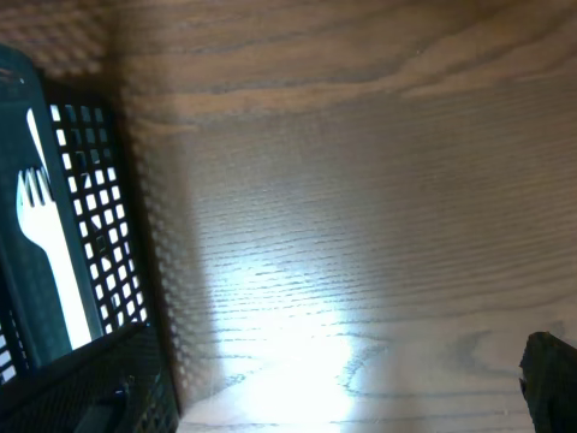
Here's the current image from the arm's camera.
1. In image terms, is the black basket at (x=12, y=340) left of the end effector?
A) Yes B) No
A)
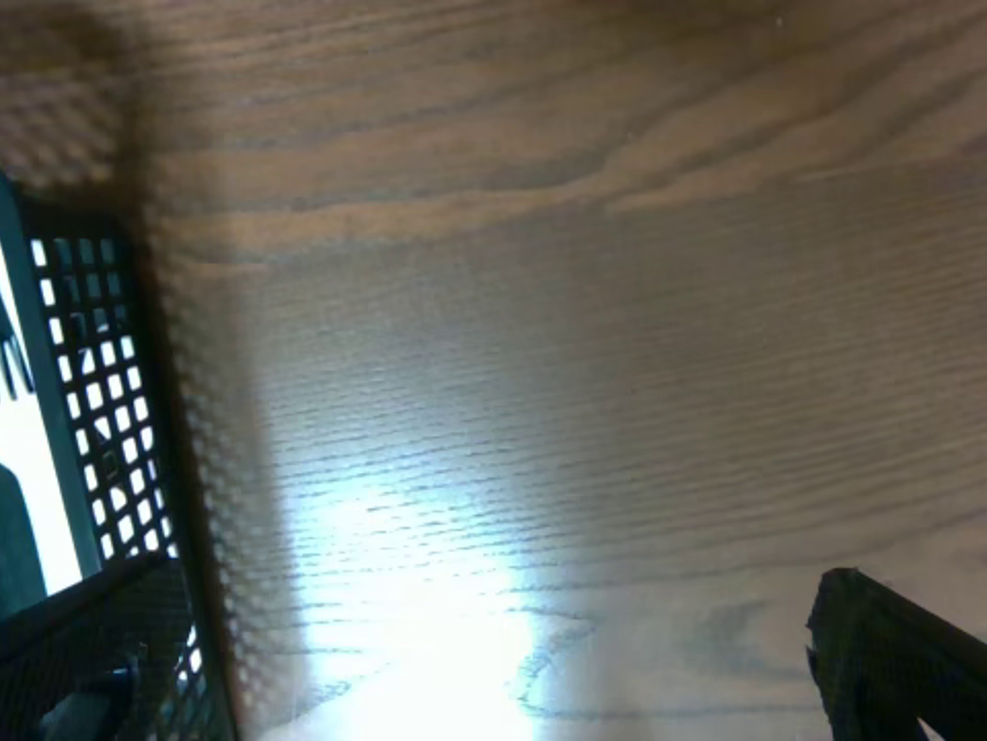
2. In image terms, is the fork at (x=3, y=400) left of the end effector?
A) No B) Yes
B)
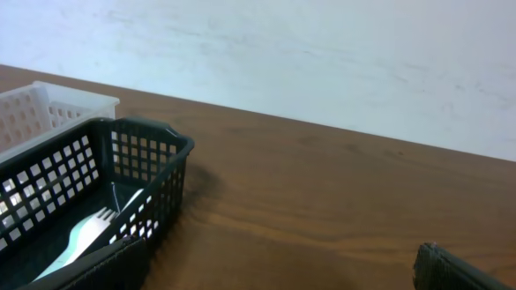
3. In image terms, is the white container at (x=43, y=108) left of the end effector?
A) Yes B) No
A)
